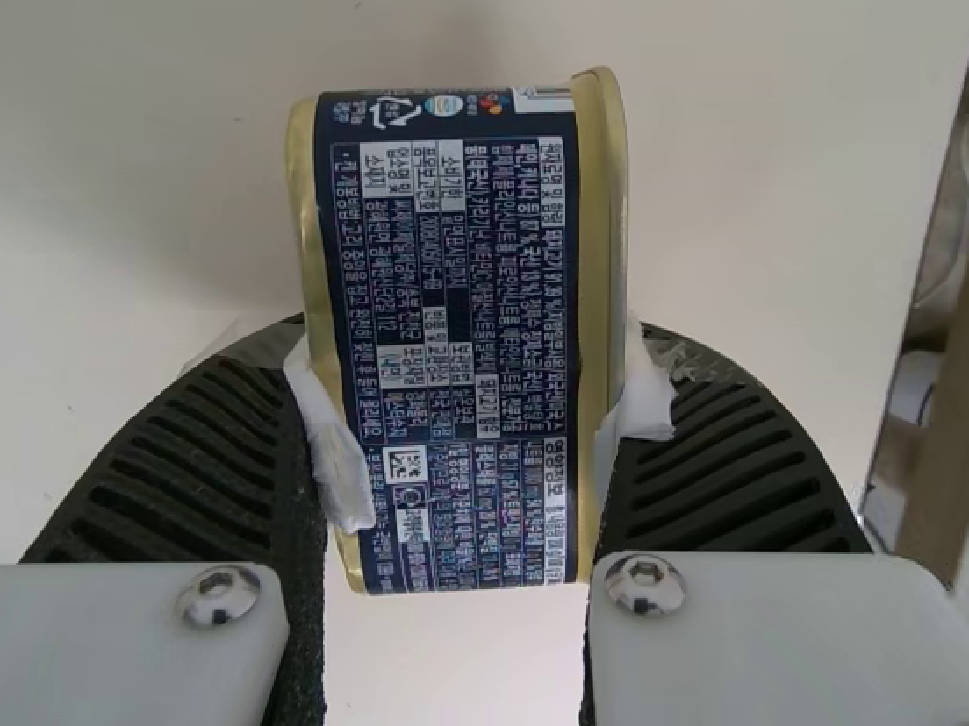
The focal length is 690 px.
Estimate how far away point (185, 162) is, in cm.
15.3
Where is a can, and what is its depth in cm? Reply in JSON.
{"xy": [462, 214], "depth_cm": 9.8}
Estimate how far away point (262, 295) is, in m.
0.16
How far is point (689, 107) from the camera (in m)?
0.19
